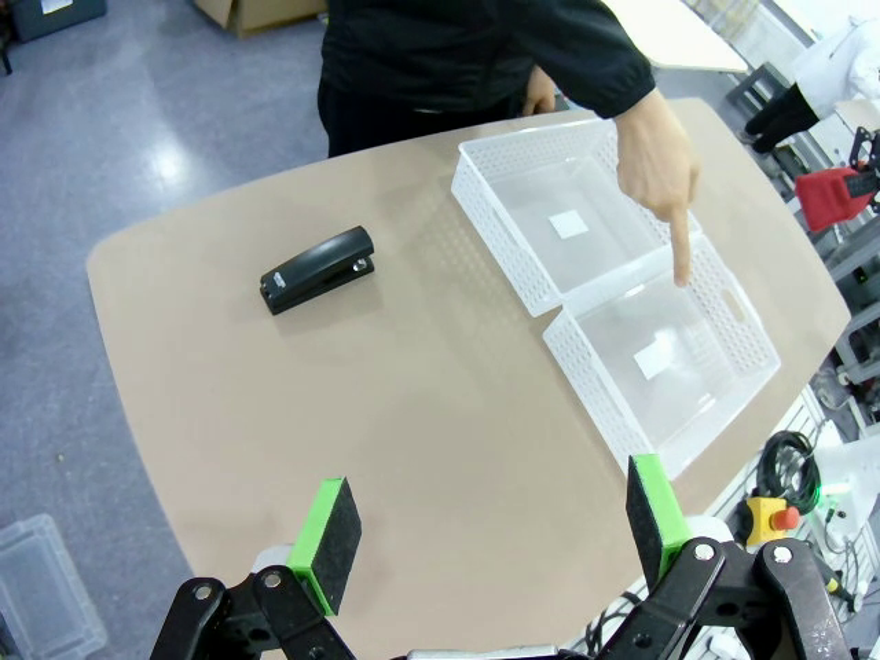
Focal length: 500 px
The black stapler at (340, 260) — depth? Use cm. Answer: 46.8 centimeters
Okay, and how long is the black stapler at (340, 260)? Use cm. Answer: 11.7 centimeters
